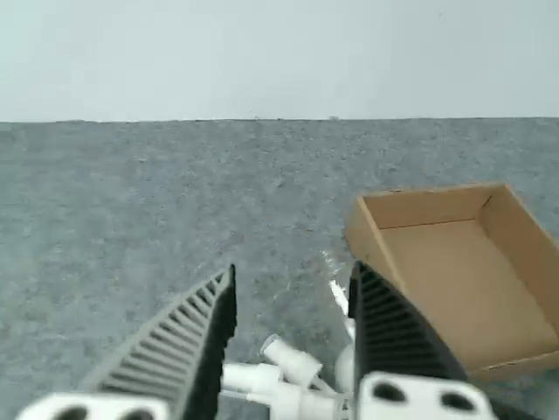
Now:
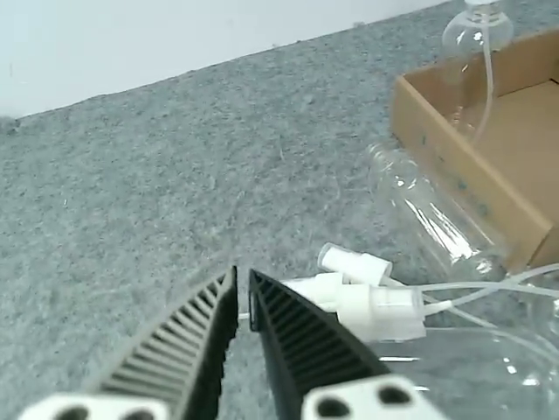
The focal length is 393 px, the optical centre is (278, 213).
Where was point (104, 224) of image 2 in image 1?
[64, 263]
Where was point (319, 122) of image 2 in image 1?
[282, 208]
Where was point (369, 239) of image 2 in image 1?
[307, 334]
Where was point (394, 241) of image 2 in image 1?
[326, 340]
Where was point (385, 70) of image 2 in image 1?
[347, 171]
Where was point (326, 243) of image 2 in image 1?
[272, 333]
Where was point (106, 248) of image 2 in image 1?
[64, 290]
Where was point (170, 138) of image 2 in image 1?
[143, 187]
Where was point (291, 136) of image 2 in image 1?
[255, 215]
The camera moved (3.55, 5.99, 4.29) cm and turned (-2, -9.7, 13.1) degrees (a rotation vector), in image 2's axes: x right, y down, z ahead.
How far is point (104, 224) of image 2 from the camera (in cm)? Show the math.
In image 1: (64, 263)
Lens distortion: small
Corrected for the turn = (64, 263) rotated by (2, 9.7, -13.1) degrees = (158, 283)
Shift in y = 283 − 224 = 59 px
Pixels from centre = 283 − 213 = 70 px
Depth = (focal length × move down − pixels from centre × move ahead) / shift = (393 × 5.99 − 70 × 4.29) / 59 = (2354.07 − 300.3) / 59 = 2053.77 / 59 = 34.8 cm
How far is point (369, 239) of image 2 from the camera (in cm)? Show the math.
In image 1: (307, 334)
Lens distortion: small
Corrected for the turn = (307, 334) rotated by (2, 9.7, -13.1) degrees = (400, 305)
Shift in y = 305 − 239 = 66 px
Pixels from centre = 305 − 213 = 92 px
Depth = (focal length × move down − pixels from centre × move ahead) / shift = (393 × 5.99 − 92 × 4.29) / 66 = (2354.07 − 394.68) / 66 = 1959.39 / 66 = 29.7 cm
